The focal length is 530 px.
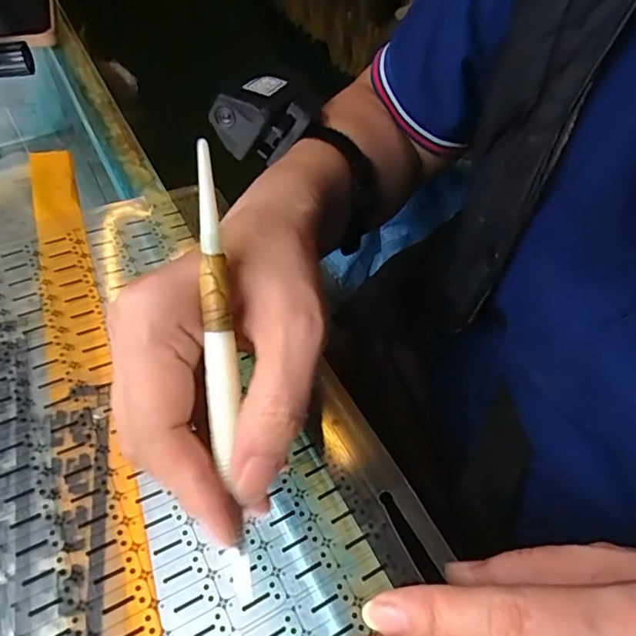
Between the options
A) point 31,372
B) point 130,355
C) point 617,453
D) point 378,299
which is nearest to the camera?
point 130,355

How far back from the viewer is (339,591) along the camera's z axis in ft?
0.600

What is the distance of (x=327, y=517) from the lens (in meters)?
0.197

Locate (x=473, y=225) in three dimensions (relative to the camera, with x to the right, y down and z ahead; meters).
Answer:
(0.083, -0.050, 0.284)

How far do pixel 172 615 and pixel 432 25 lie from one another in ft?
1.015

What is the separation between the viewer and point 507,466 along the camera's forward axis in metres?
0.329

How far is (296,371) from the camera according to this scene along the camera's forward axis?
0.567 ft

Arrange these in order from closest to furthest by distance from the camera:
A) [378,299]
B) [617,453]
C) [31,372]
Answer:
1. [31,372]
2. [617,453]
3. [378,299]

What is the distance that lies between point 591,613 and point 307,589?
0.289 ft

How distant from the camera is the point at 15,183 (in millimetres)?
294

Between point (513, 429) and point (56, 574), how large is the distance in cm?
26.7

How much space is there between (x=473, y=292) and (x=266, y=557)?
0.181 meters

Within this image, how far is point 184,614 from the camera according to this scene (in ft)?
0.576

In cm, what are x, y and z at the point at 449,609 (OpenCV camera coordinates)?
(4.1, 9.0, 16.4)

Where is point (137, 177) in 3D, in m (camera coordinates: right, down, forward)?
(-0.106, -0.083, 0.313)

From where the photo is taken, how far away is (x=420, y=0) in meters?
0.310

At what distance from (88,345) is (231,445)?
0.097 meters

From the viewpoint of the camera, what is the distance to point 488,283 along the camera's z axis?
27.7 cm

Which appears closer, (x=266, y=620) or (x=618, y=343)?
(x=266, y=620)

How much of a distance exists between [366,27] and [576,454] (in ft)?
4.616

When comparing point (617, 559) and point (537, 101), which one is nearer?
point (617, 559)

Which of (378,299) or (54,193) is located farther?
(378,299)

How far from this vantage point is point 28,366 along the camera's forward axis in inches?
8.75
